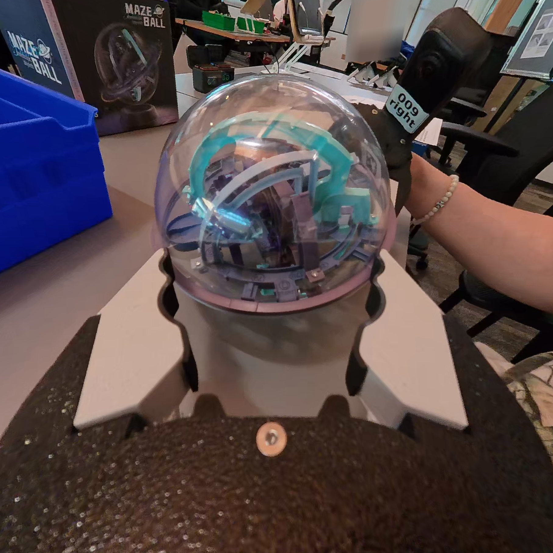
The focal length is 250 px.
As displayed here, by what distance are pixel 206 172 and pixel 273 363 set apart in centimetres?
13.7

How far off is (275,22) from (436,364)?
5021 millimetres

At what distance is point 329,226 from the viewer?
116 millimetres

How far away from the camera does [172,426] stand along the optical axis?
5.3cm

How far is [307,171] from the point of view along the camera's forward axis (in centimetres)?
11.1

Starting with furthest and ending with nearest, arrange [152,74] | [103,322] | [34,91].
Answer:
[152,74]
[34,91]
[103,322]

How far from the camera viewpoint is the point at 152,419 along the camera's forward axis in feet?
0.20

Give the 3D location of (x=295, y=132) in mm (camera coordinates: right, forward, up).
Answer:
(9, 114, 68)

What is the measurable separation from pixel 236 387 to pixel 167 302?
0.327ft

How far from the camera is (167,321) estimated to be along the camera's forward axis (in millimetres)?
82

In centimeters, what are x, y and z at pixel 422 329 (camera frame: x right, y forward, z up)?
(4.8, 8.2, -1.7)

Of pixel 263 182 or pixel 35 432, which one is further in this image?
pixel 263 182

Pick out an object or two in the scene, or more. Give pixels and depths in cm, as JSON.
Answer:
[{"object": "blue bin", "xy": [34, 167], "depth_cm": 17.6}, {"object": "grey table", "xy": [37, 310], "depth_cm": 18.1}, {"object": "maze ball", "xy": [273, 196], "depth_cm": 11.0}, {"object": "dark box", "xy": [85, 47], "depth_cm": 30.9}]

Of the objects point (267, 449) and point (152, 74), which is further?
point (152, 74)

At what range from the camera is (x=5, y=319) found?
0.567 feet

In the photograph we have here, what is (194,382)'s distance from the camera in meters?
0.14

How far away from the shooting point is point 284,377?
0.18 metres

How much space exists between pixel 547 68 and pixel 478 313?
1.08m
